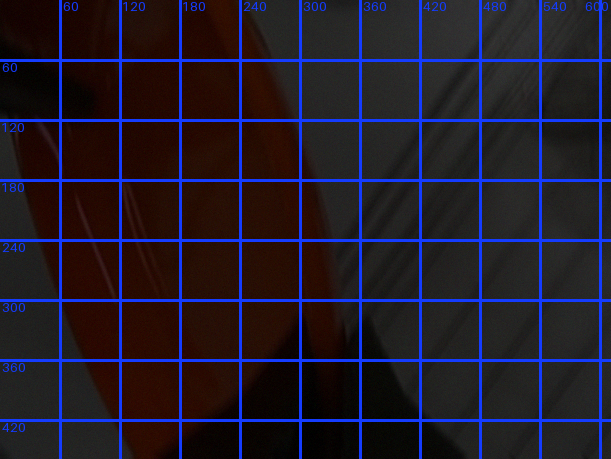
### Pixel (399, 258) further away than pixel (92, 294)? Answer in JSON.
{"result": true}

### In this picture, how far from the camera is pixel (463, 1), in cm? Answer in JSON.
{"result_cm": 47}

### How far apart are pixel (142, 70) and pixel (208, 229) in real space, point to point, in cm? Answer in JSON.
{"result_cm": 4}

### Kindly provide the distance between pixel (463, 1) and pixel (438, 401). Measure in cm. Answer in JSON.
{"result_cm": 22}

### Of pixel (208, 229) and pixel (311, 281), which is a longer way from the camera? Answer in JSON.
{"result": "pixel (208, 229)"}

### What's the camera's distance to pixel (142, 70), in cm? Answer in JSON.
{"result_cm": 21}

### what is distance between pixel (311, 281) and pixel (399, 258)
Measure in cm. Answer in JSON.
{"result_cm": 34}

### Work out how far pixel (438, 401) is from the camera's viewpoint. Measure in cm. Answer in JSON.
{"result_cm": 46}

